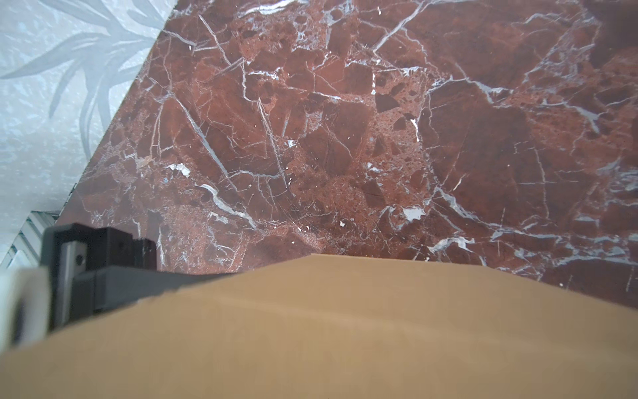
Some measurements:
gripper to the cardboard near (262, 348): go left or go right?
=> Left.
Estimate the distance between the camera and the cardboard near (262, 348). [inches]
=> 2.1 in.
